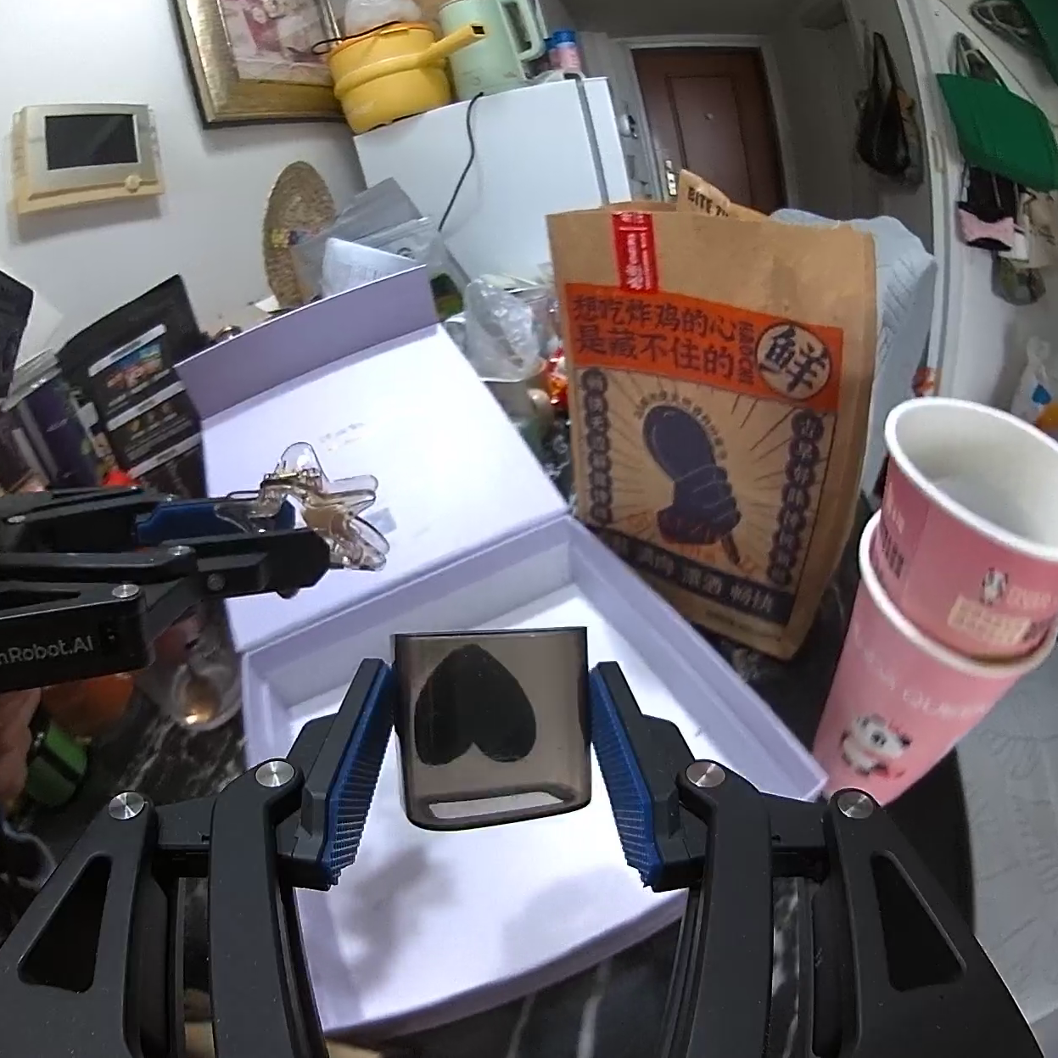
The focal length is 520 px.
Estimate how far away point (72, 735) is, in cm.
29.1
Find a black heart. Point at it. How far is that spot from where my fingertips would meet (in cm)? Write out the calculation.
Where the fingertips would meet: pixel (495, 678), depth ≈ 12.9 cm
Black heart: pixel (470, 699), depth ≈ 10.2 cm
Forward = object depth - fingertip depth = 10.2 - 12.9 = -2.7 cm
Right of the fingertips ≈ -0.5 cm
Down from the fingertips ≈ -0.3 cm
Straight-line distance = √(forward² + right² + down²) = √((-2.7)² + (-0.5)² + (-0.3)²) = 2.8 cm
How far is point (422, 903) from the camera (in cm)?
20.0
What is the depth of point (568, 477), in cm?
45.3
